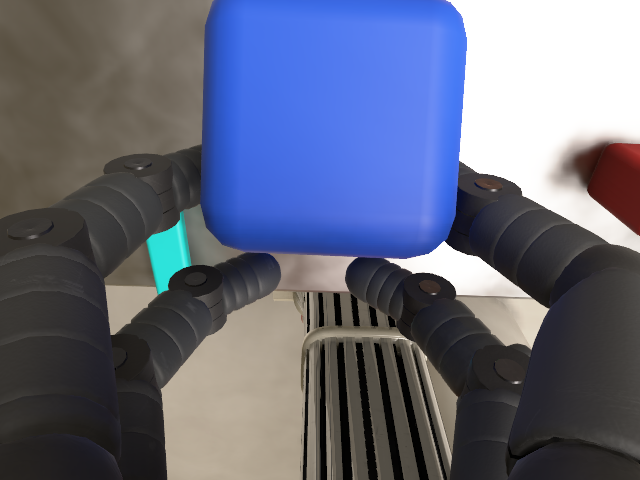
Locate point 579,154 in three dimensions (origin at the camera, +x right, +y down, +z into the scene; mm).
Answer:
(243, -80, 390)

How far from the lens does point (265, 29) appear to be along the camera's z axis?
7.7cm

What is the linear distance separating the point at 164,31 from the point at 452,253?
345 mm

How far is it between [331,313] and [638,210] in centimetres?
62.4

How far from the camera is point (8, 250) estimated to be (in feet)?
0.229

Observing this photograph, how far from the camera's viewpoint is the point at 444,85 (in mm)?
80

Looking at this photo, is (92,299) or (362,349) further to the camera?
(362,349)

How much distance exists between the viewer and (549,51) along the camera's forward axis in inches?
13.44

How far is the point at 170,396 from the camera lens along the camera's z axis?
191.0 cm

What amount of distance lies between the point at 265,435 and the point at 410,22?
2261mm

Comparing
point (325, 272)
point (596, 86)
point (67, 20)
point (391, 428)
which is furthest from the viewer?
point (391, 428)

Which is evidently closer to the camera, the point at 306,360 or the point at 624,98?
the point at 624,98

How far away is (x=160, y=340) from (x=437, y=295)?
0.078 meters

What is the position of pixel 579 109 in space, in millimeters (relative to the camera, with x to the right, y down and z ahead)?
(229, -115, 367)

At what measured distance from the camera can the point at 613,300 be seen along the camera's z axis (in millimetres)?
64

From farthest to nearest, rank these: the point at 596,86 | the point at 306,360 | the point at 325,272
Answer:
the point at 306,360 > the point at 325,272 > the point at 596,86

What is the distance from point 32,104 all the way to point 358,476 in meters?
0.602

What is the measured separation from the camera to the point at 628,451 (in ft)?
0.143

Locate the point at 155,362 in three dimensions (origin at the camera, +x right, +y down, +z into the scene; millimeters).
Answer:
(-41, 30, 102)

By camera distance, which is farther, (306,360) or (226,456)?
(226,456)

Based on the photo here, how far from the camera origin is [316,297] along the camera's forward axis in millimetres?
937

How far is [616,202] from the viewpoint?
1.184 ft

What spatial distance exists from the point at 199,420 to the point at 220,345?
0.541 metres
